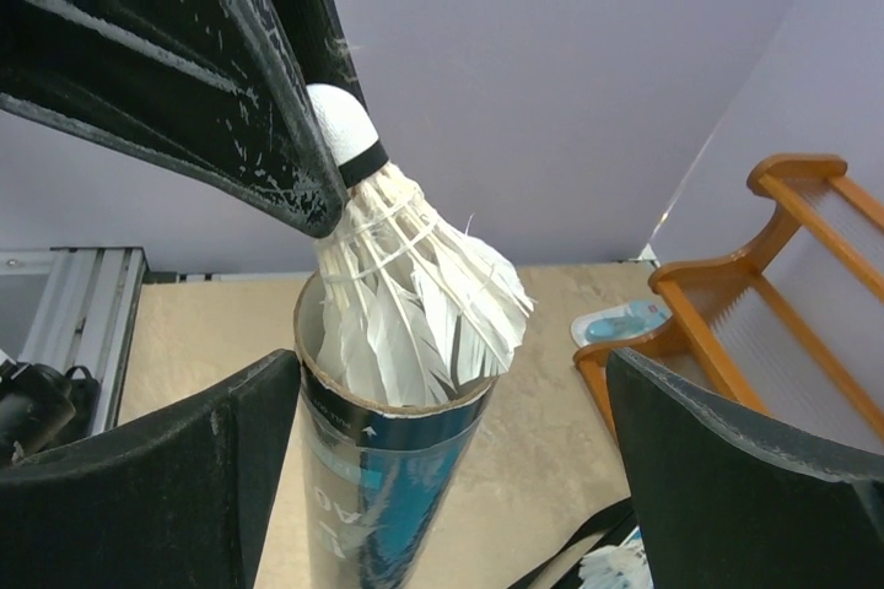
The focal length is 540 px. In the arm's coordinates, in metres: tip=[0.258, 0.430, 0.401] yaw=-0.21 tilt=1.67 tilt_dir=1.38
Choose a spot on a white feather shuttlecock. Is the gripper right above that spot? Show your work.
White feather shuttlecock: pixel (427, 303)
Going straight down, the gripper lands at: (452, 357)
Offset right in the picture ≈ -0.010 m
Offset up in the picture ≈ 0.000 m
Picture right, in the arm's axes = (cos(yaw), sin(yaw)) = (cos(-0.21), sin(-0.21)) = (0.978, -0.208)
Picture up, in the arm's axes = (-sin(yaw), cos(yaw)) = (0.208, 0.978)
Move = offset right * picture right + offset up * picture up = -0.010 * (0.978, -0.208) + 0.000 * (0.208, 0.978) = (-0.010, 0.002) m
Target = tip + move = (0.258, 0.430) + (-0.010, 0.002) = (0.248, 0.432) m
Length of the move = sqrt((-0.010)^2 + 0.002^2) = 0.010 m
Lined up (within 0.02 m)? 0.010 < 0.02, so yes
